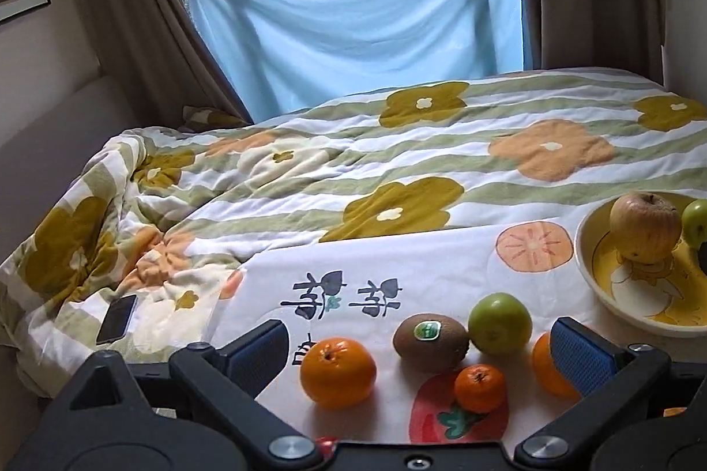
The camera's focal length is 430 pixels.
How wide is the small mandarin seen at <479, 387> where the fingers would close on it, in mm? 41 mm
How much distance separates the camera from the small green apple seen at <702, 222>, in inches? 14.1 in
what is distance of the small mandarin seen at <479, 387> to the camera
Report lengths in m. 0.298 m
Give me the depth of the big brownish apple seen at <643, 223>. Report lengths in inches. 13.8 in
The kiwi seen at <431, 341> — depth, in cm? 33.0 cm
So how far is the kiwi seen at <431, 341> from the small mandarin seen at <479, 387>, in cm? 5.5 cm
